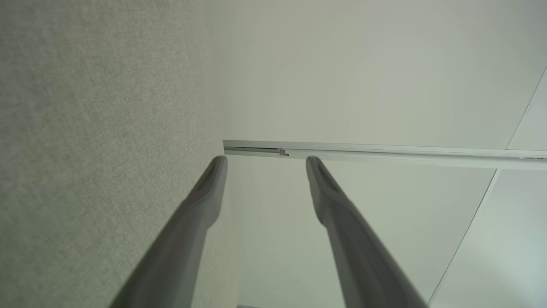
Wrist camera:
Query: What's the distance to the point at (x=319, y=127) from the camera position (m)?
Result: 0.710 m.
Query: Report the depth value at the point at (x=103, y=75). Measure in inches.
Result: 5.5 in.
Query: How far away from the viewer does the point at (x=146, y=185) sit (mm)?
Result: 184 mm.
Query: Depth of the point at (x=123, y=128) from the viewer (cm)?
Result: 15.8 cm.
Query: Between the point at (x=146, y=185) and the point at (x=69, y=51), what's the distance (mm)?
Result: 113 mm.
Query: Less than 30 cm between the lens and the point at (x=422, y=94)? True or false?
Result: False.
